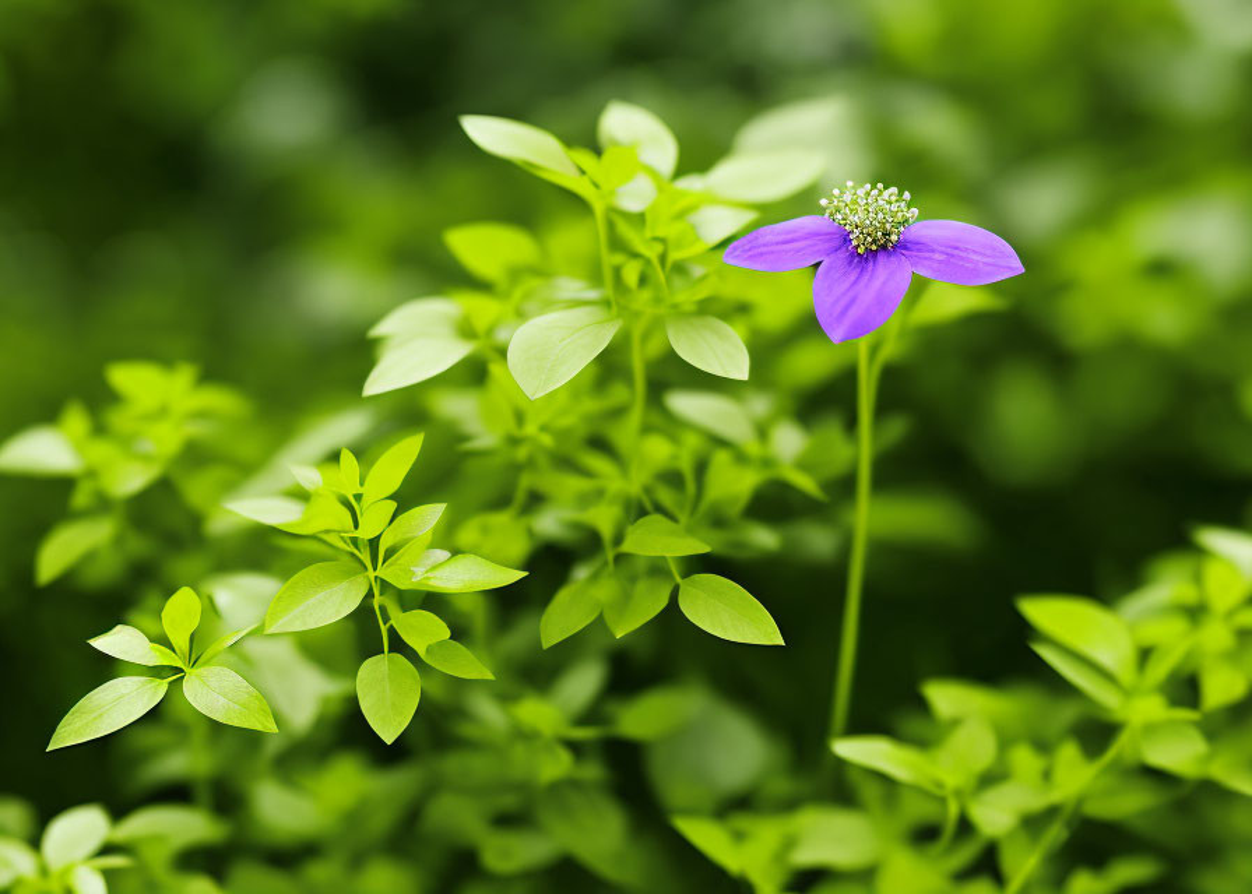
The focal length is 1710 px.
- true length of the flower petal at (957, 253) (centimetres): 2.6
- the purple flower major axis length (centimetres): 5.8
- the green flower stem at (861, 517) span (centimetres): 10.2
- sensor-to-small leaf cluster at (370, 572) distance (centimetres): 34.1
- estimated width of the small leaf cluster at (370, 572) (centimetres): 5.3
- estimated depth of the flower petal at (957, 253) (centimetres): 34.2
